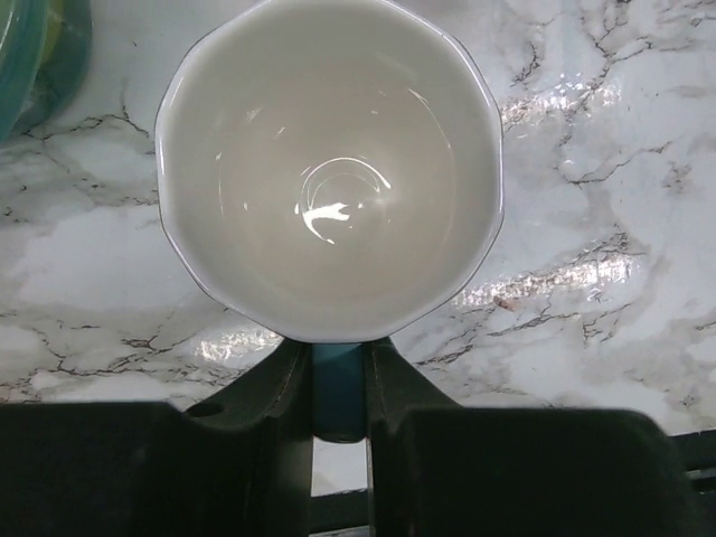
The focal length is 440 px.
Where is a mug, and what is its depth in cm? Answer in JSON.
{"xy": [329, 129], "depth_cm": 12.3}
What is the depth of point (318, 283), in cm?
11.8
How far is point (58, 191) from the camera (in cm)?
20.7
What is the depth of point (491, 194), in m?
0.11
